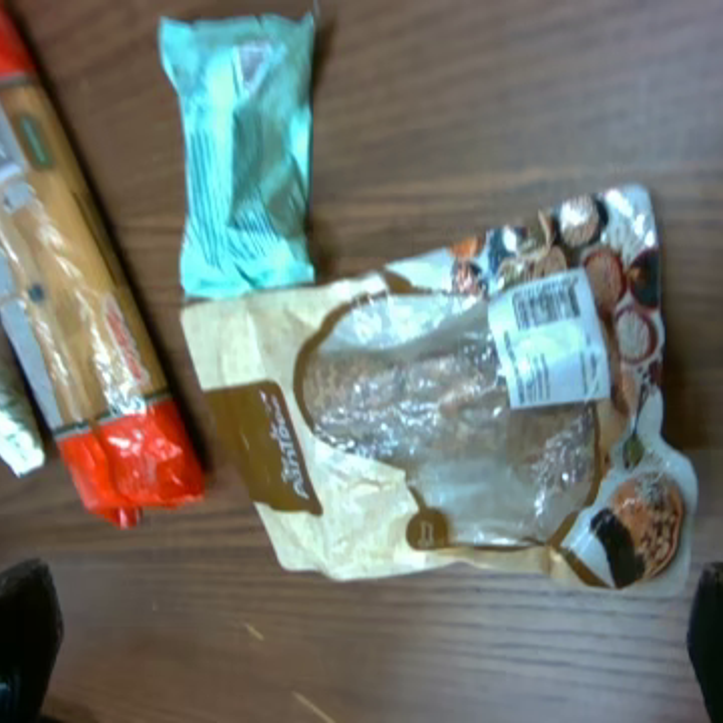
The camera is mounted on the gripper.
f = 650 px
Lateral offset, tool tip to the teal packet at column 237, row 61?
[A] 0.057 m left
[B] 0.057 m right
[A] 0.057 m left

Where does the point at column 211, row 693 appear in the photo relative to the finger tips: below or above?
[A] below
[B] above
[A] below

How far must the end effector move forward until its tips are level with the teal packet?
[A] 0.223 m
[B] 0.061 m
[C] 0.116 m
[A] 0.223 m

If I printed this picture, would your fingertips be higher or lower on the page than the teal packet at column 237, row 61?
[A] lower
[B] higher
[A] lower

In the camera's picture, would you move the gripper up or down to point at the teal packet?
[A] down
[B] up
[B] up

